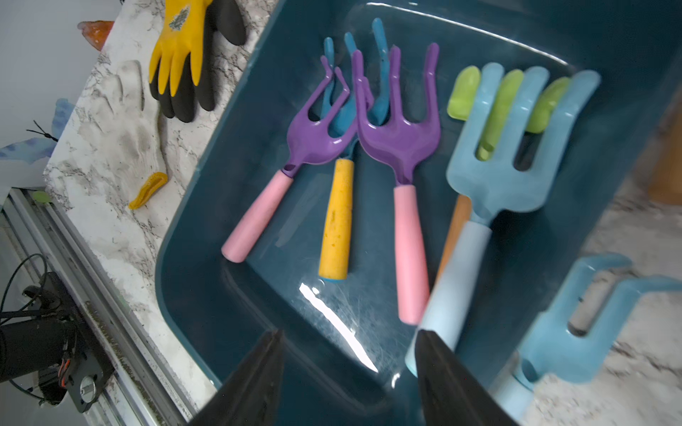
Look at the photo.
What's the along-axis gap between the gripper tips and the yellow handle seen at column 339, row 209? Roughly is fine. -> Something like 13 cm.
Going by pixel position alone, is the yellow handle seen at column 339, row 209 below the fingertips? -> No.
